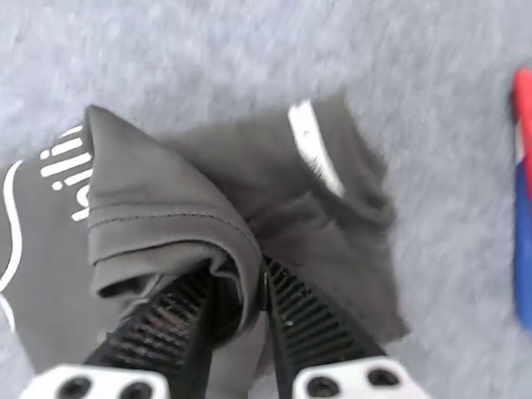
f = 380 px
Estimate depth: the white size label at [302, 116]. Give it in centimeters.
19.2
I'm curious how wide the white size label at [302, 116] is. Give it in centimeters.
1.3
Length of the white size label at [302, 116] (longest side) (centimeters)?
4.6
